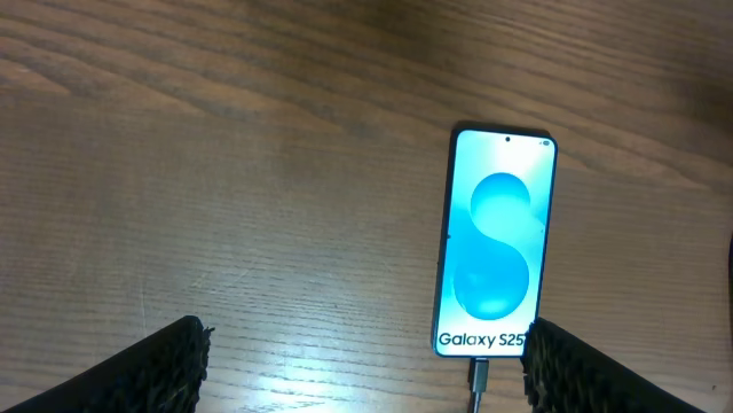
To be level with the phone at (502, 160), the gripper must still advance 16.9 cm.
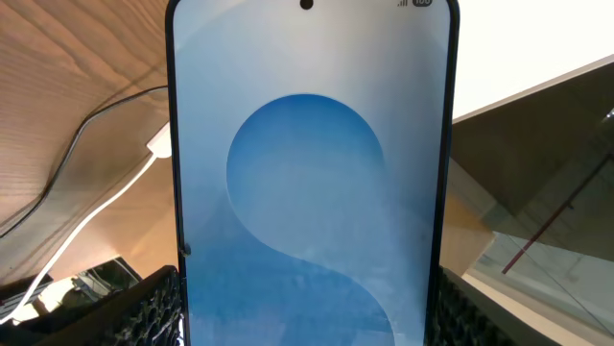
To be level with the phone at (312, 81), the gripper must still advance 1.3 cm.
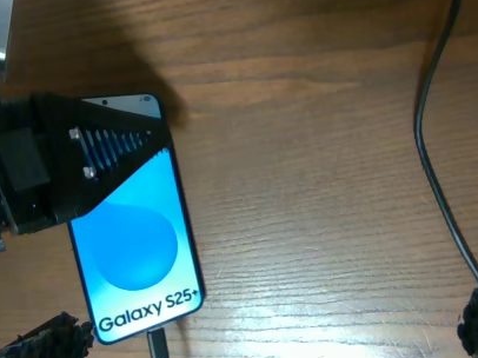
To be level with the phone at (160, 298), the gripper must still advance 14.6 cm.
